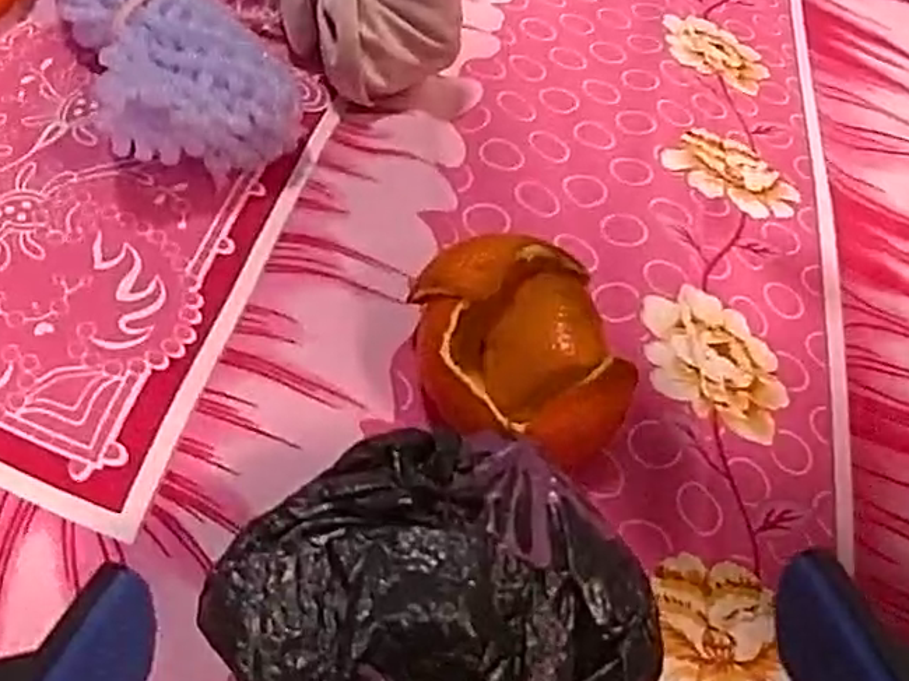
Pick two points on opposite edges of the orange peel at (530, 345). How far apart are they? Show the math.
True span ≈ 5.9 cm
Edge pixels: (413, 303), (637, 384)
Span in pixels = √((637 - 413)² + (384 - 303)²) = 238 px
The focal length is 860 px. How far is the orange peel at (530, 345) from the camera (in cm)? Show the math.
Depth = focal length · true span / span in pixels = 860 · 5.9 / 238 = 21.3 cm
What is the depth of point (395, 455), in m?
0.166
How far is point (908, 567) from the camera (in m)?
0.223
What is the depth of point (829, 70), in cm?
37.4
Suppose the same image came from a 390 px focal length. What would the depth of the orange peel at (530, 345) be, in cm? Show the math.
Depth = focal length · true span / span in pixels = 390 · 5.9 / 238 = 9.7 cm
